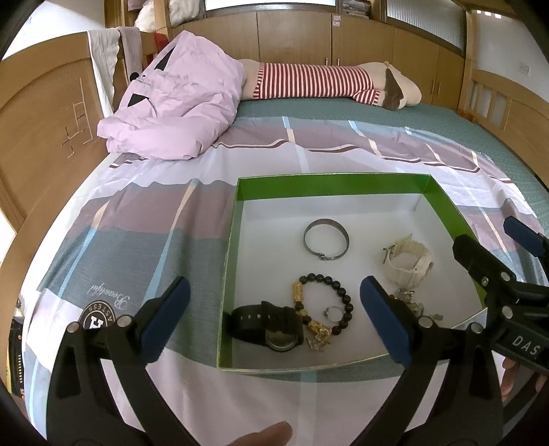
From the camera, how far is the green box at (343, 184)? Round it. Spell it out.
twenty-five centimetres
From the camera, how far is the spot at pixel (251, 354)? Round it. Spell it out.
seventeen centimetres
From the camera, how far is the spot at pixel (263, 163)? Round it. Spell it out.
forty centimetres
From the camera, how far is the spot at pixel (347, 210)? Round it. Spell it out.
twenty-eight centimetres
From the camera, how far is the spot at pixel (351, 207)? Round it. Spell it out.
twenty-eight centimetres
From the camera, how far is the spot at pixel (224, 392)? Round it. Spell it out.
fourteen centimetres
